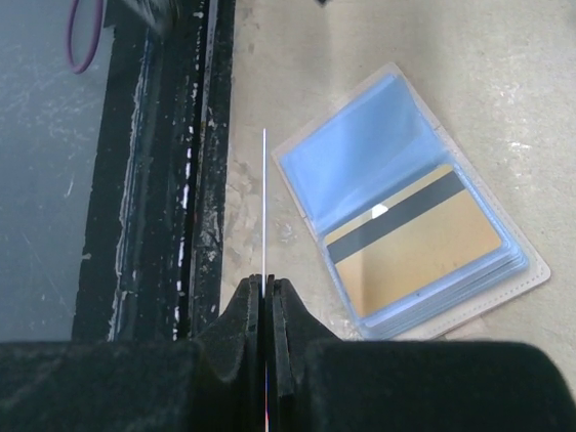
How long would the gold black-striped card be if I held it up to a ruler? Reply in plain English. The maximum extent of the gold black-striped card is roughly 8.5 centimeters.
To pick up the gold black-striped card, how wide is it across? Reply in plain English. The estimated width of the gold black-striped card is 5.3 centimeters.
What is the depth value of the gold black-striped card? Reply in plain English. The depth at the gold black-striped card is 24.3 centimeters.
